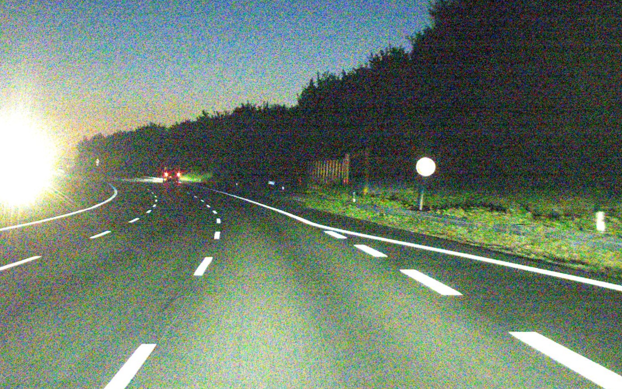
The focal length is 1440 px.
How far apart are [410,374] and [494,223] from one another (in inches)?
1312

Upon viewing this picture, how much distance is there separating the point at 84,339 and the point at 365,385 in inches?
164

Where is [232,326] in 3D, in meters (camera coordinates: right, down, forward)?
(-0.85, 1.43, 15.71)

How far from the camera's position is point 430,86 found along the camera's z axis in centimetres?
6817

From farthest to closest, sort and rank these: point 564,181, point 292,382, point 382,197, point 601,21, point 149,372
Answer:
1. point 382,197
2. point 601,21
3. point 564,181
4. point 149,372
5. point 292,382

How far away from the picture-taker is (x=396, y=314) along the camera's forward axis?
17225 millimetres

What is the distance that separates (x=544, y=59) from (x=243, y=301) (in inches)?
1440

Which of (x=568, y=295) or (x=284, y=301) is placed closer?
(x=284, y=301)

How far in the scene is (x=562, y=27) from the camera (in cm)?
5434

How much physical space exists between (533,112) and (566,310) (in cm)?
3761

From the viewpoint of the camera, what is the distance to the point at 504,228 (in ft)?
145

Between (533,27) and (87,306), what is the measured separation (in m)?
40.0

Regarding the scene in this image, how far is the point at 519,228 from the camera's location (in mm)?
42539

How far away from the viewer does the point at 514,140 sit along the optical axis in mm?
58851

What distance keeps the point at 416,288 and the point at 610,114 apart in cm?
2203

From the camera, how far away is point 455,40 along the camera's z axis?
228 feet

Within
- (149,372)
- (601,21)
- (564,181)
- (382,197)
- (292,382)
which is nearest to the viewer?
(292,382)

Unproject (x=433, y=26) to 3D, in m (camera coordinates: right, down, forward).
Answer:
(5.93, -8.07, 69.72)

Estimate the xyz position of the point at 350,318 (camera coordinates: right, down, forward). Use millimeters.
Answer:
(460, 1448, 16933)

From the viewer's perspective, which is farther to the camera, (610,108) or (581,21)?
(581,21)

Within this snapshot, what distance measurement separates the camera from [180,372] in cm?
1188

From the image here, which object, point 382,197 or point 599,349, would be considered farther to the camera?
point 382,197

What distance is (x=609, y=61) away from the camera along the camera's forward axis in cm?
4223
